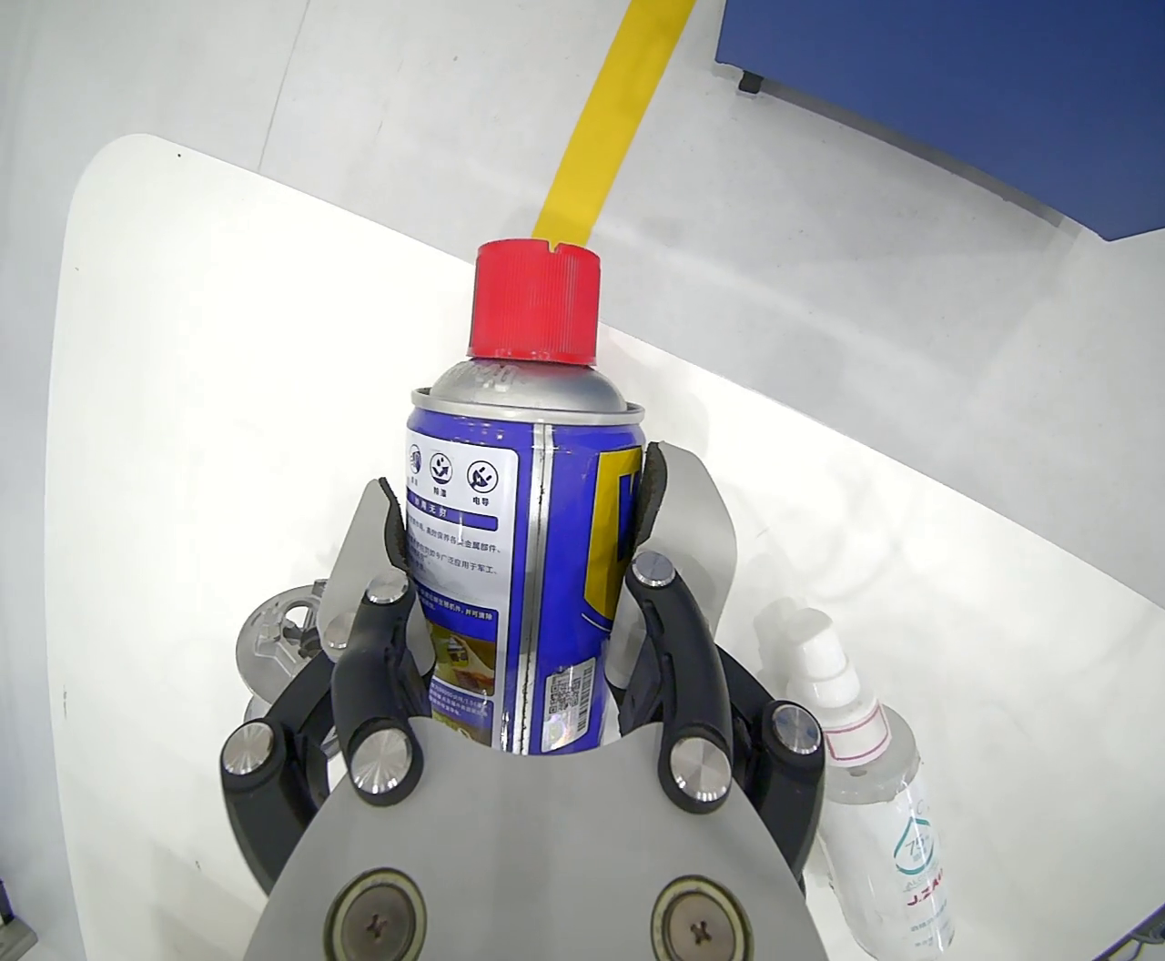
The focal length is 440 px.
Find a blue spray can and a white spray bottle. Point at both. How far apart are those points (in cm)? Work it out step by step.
Blue spray can: pixel (537, 547), depth ≈ 9.5 cm
White spray bottle: pixel (883, 783), depth ≈ 11.4 cm
Difference in the image plane ≈ 12.2 cm
Depth difference = 11.4 − 9.5 = 1.9 cm
Total distance = √(difference in the image plane² + depth difference²) = √(12.2² + 1.9²) = 12.3 cm
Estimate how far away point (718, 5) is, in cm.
66.0
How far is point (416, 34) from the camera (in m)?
0.759
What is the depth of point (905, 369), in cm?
74.6
